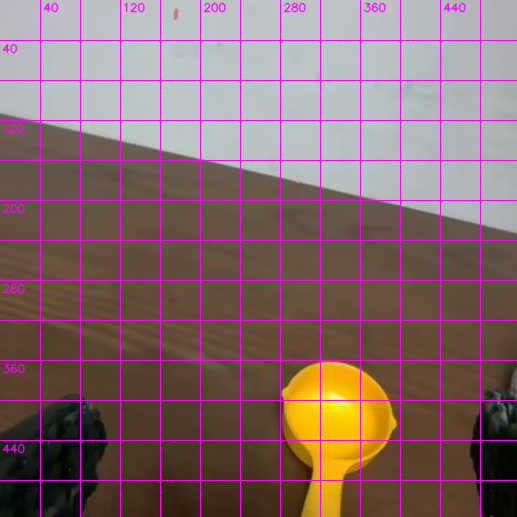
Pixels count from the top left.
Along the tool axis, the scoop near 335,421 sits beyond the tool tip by 5.8 inches.
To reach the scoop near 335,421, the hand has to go right.
